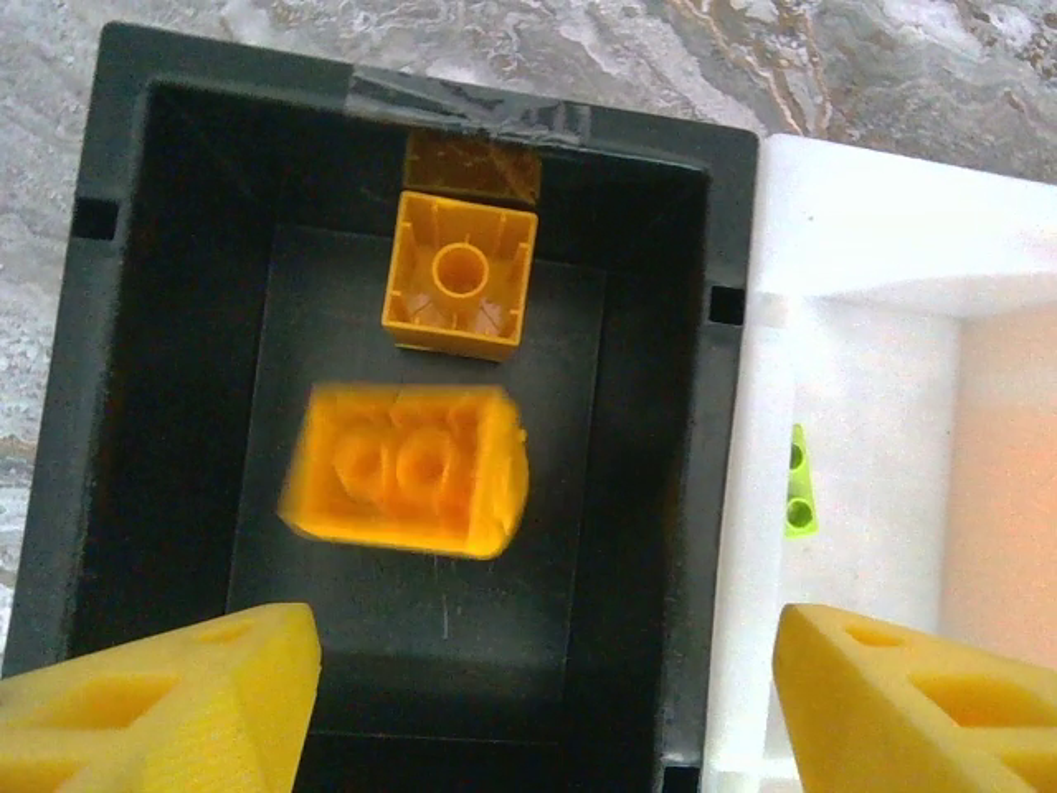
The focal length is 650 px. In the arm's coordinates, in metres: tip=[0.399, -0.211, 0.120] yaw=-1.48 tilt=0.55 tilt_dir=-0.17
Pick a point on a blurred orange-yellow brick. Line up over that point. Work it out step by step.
Blurred orange-yellow brick: at (405, 471)
Spot straight below the gripper: (493, 543)
Gap right in the picture: about -0.024 m
Gap up in the picture: about 0.022 m
Picture right, in the arm's axes = (cos(yaw), sin(yaw)) = (cos(-1.48), sin(-1.48)) = (0.091, -0.996)
Picture up, in the arm's axes = (-sin(yaw), cos(yaw)) = (0.996, 0.091)
Move = gap right * picture right + gap up * picture up = -0.024 * (0.091, -0.996) + 0.022 * (0.996, 0.091) = (0.020, 0.026) m
Target = tip + move = (0.399, -0.211) + (0.020, 0.026) = (0.419, -0.185) m
Distance to move = sqrt(0.020^2 + 0.026^2) = 0.033 m
Lined up before the move (within 0.02 m)? 0.033 >= 0.02, so no
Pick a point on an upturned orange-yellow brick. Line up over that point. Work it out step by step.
Upturned orange-yellow brick: at (459, 273)
Spot straight below the gripper: (493, 543)
Gap right in the picture: about -0.012 m
Gap up in the picture: about 0.070 m
Picture right, in the arm's axes = (cos(yaw), sin(yaw)) = (cos(-1.48), sin(-1.48)) = (0.091, -0.996)
Picture up, in the arm's axes = (-sin(yaw), cos(yaw)) = (0.996, 0.091)
Move = gap right * picture right + gap up * picture up = -0.012 * (0.091, -0.996) + 0.070 * (0.996, 0.091) = (0.069, 0.018) m
Target = tip + move = (0.399, -0.211) + (0.069, 0.018) = (0.468, -0.193) m
Distance to move = sqrt(0.069^2 + 0.018^2) = 0.071 m
Lined up before the move (within 0.02 m)? 0.071 >= 0.02, so no
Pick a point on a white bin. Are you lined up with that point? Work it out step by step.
White bin: at (859, 215)
Spot straight below the gripper: (493, 543)
Gap right in the picture: about 0.068 m
Gap up in the picture: about 0.075 m
Picture right, in the arm's axes = (cos(yaw), sin(yaw)) = (cos(-1.48), sin(-1.48)) = (0.091, -0.996)
Picture up, in the arm's axes = (-sin(yaw), cos(yaw)) = (0.996, 0.091)
Move = gap right * picture right + gap up * picture up = 0.068 * (0.091, -0.996) + 0.075 * (0.996, 0.091) = (0.081, -0.061) m
Target = tip + move = (0.399, -0.211) + (0.081, -0.061) = (0.480, -0.272) m
Distance to move = sqrt(0.081^2 + (-0.061)^2) = 0.101 m
Lined up (within 0.02 m)? 0.101 >= 0.02, so no
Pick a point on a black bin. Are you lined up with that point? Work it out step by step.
Black bin: at (99, 413)
Spot straight below the gripper: (493, 543)
Gap right in the picture: about -0.072 m
Gap up in the picture: about 0.034 m
Picture right, in the arm's axes = (cos(yaw), sin(yaw)) = (cos(-1.48), sin(-1.48)) = (0.091, -0.996)
Picture up, in the arm's axes = (-sin(yaw), cos(yaw)) = (0.996, 0.091)
Move = gap right * picture right + gap up * picture up = -0.072 * (0.091, -0.996) + 0.034 * (0.996, 0.091) = (0.027, 0.075) m
Target = tip + move = (0.399, -0.211) + (0.027, 0.075) = (0.426, -0.136) m
Distance to move = sqrt(0.027^2 + 0.075^2) = 0.080 m
Lined up (within 0.02 m)? 0.080 >= 0.02, so no
